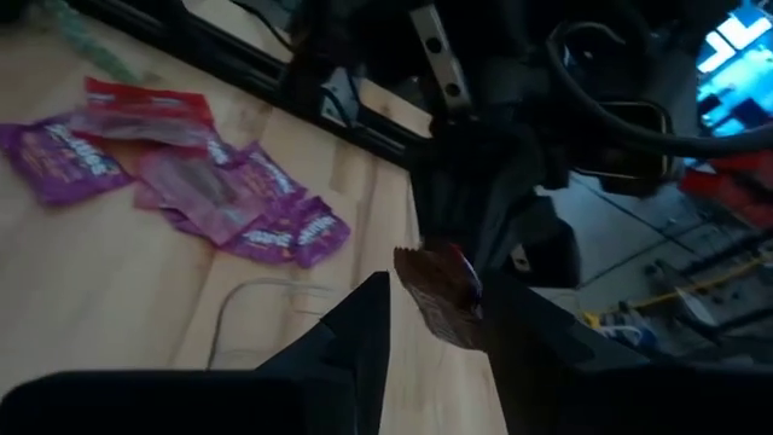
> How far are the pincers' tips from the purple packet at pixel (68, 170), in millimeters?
349
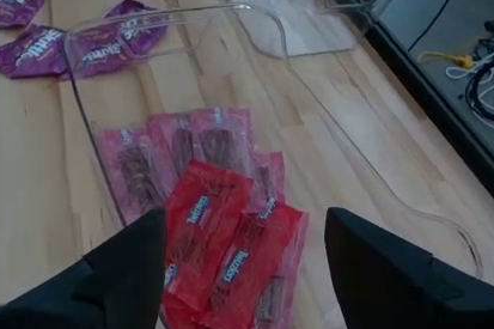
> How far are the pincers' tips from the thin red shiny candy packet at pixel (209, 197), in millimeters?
188
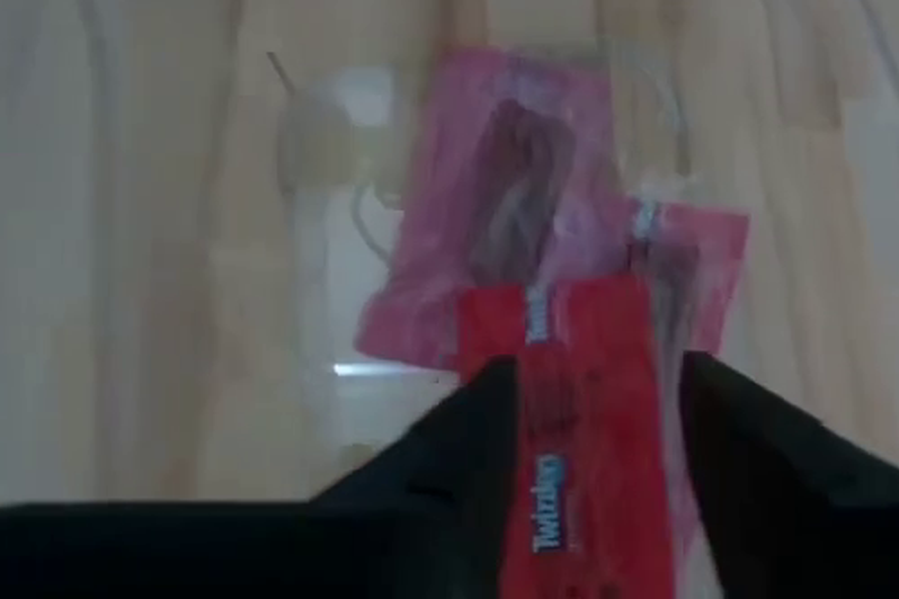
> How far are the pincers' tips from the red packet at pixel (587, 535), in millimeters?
73
